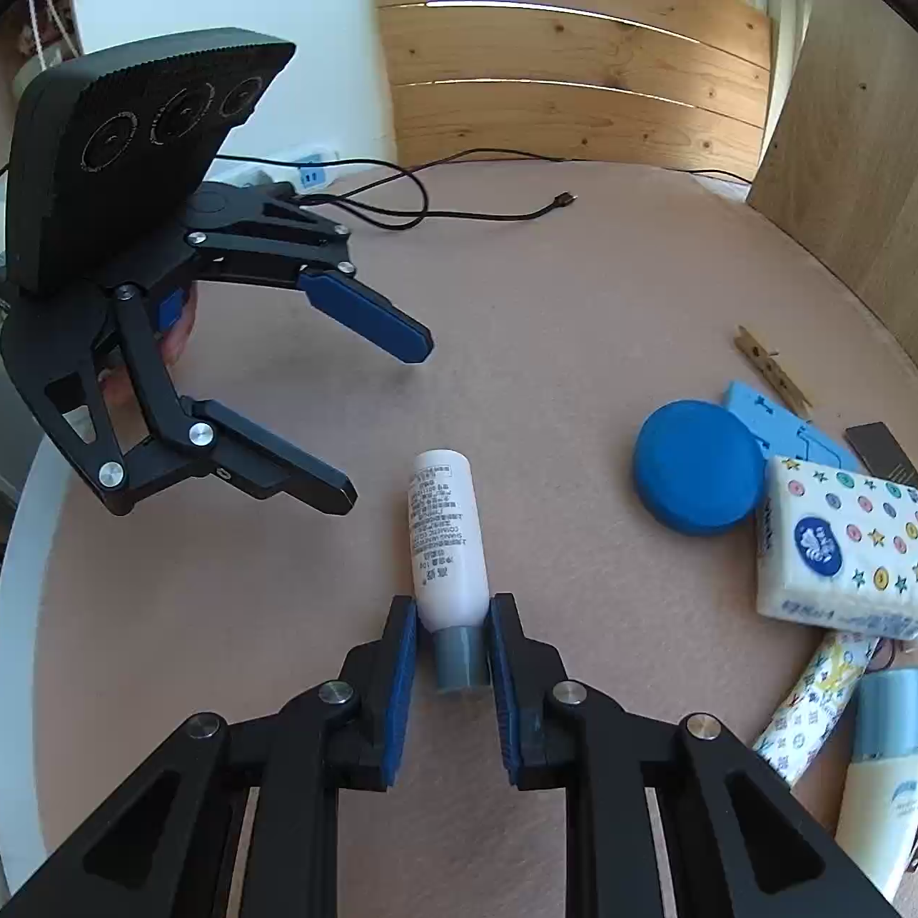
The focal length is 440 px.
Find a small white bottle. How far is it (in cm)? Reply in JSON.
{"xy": [446, 535], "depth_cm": 13.2}
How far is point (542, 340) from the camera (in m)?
0.232
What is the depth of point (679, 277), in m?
0.262
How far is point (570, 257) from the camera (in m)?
0.280
